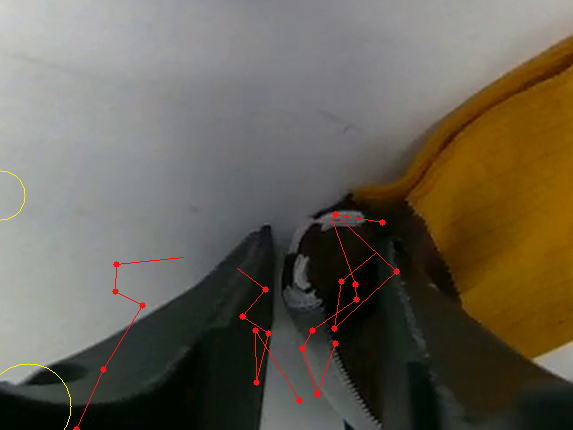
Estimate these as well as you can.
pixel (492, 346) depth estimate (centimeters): 9
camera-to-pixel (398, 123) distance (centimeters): 15
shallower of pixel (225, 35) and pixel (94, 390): pixel (94, 390)
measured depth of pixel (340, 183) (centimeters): 15
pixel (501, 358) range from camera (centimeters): 8
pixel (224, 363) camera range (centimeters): 9
